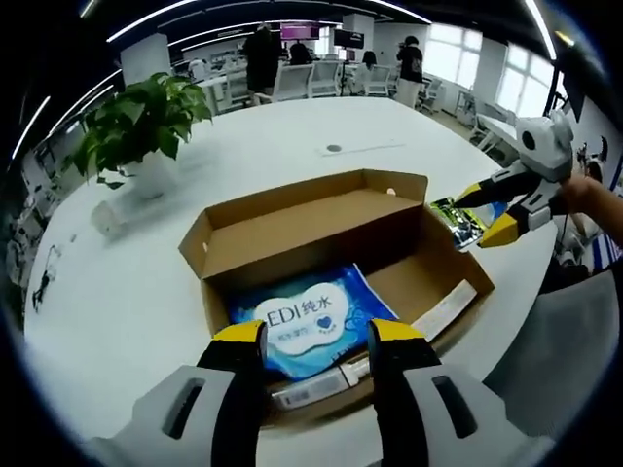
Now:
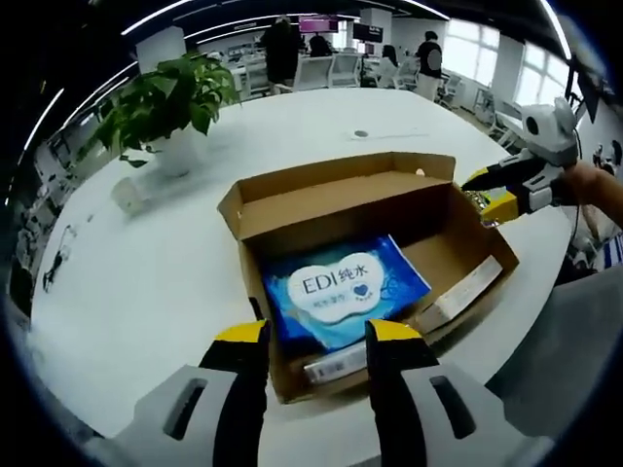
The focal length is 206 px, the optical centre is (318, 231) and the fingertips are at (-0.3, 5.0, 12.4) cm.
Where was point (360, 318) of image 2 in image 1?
[325, 349]
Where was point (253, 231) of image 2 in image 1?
[216, 268]
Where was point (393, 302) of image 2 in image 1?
[357, 333]
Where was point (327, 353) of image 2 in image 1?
[293, 382]
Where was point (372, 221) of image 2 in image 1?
[339, 249]
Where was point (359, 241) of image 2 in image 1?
[325, 271]
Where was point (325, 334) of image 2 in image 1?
[291, 365]
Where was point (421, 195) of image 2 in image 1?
[392, 219]
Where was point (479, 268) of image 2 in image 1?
[452, 294]
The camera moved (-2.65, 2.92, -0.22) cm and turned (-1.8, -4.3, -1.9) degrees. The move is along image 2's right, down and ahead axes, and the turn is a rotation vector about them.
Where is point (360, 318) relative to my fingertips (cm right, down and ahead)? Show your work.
In image 1: (325, 349)
Lens distortion: too large to triangulate
Depth by eye: about 19.6 cm
Right of the camera: about 4.3 cm
Down from the camera: about 9.0 cm
From the fingertips = (right, down, depth) - fingertips = (4.3, 9.0, 19.6) - (-0.3, 5.0, 12.4) = (4.6, 4.0, 7.2) cm
Between the fingers? no
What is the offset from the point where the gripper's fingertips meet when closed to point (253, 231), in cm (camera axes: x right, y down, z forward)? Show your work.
In image 1: (216, 268)
Lens distortion: too large to triangulate
Depth by eye: about 20.3 cm
Right of the camera: about -6.6 cm
Down from the camera: about 0.0 cm
From the fingertips = (right, down, depth) - fingertips = (-6.6, 0.0, 20.3) - (-0.3, 5.0, 12.4) = (-6.3, -5.0, 7.9) cm
Between the fingers? no
